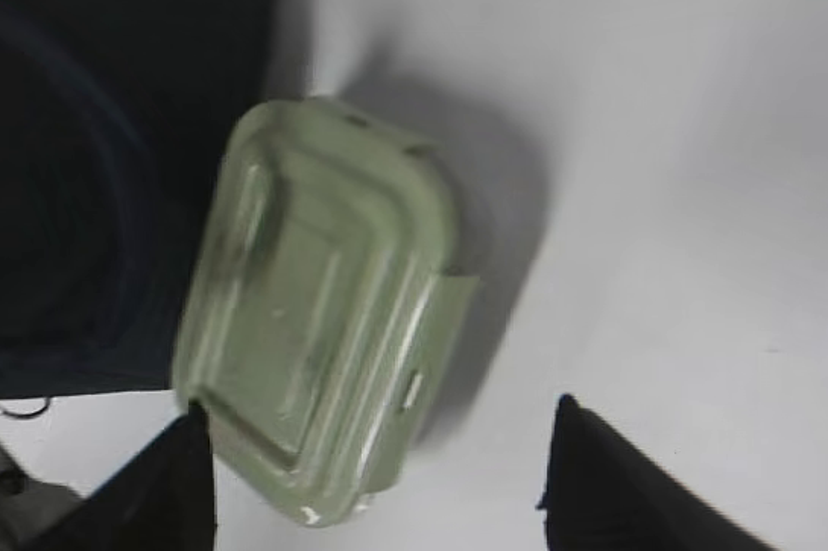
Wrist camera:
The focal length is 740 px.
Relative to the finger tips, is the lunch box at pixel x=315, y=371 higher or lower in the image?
higher
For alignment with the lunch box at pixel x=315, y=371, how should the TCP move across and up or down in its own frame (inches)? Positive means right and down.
(-0.8, 2.1)
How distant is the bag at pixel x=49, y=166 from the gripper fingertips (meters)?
0.177
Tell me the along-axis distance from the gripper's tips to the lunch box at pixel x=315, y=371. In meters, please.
0.123
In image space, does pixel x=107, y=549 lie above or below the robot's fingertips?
below
